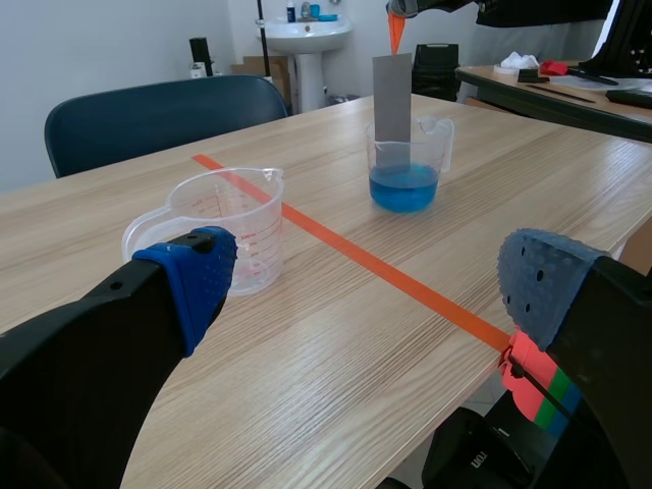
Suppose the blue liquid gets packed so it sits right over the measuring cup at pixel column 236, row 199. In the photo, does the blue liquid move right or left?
left
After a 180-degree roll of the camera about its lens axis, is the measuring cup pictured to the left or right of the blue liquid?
right
